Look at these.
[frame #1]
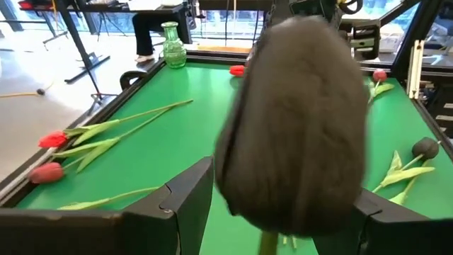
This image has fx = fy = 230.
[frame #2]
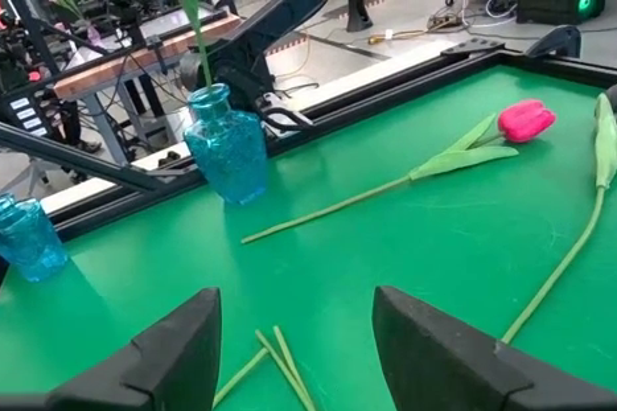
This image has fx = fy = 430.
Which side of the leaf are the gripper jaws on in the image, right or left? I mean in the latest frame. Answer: left
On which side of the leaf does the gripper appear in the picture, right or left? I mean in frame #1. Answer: right
